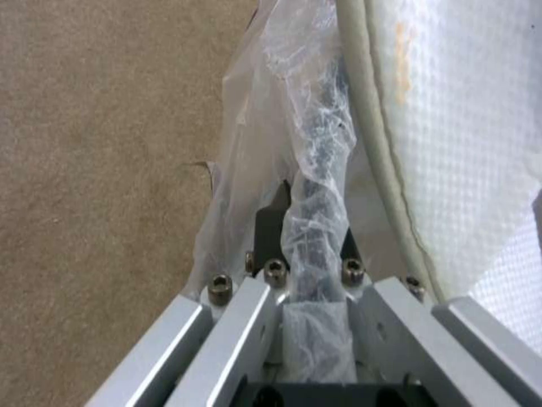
Depth to the spot at (6, 44), please.

Around 0.342 meters

Looking at this photo, what's the depth of the spot at (121, 282)?

Around 0.327 meters

What's the depth of the spot at (157, 139) in this frame?

Around 0.385 meters

Estimate the real-world distance between the spot at (157, 139) and the spot at (26, 320).

Around 0.214 meters

Who is nearer to the camera, the spot at (231, 39) or the spot at (38, 338)?

The spot at (38, 338)

What's the z-distance of the spot at (67, 318) from the camera?

Around 0.299 meters

